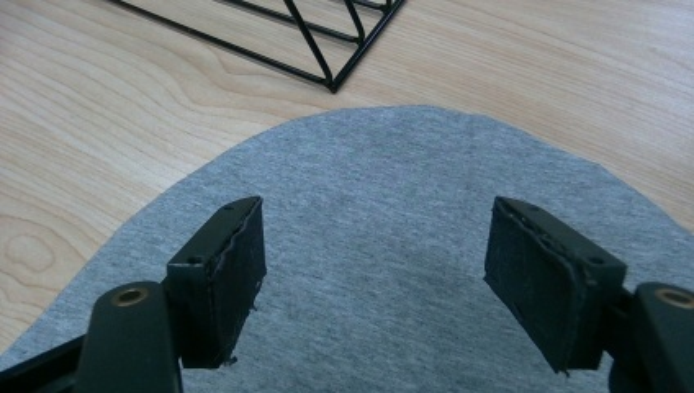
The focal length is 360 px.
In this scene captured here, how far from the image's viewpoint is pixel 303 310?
12.6 cm

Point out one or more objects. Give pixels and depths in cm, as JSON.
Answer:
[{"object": "grey hat", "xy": [393, 215], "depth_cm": 14.0}]

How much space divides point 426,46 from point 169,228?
0.501 feet

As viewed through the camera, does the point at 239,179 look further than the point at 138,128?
No

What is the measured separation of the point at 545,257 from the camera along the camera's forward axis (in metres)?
0.074

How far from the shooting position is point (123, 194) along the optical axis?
6.13 inches

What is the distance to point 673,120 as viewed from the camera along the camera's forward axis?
0.158 m

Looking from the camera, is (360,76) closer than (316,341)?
No

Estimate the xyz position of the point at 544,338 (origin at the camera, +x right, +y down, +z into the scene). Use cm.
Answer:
(4.2, 3.0, 7.5)

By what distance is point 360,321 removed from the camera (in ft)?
0.405

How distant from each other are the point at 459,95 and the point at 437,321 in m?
0.106

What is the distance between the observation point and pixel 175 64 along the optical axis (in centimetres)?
19.1

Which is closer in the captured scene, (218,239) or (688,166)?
(218,239)

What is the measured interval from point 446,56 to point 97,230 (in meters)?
0.182

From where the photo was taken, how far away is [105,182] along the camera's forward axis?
0.522 feet

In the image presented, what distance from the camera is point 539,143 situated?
148 millimetres

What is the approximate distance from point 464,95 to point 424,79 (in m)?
0.021

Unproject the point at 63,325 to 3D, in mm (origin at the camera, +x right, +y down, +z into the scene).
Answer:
(-94, 43, 118)
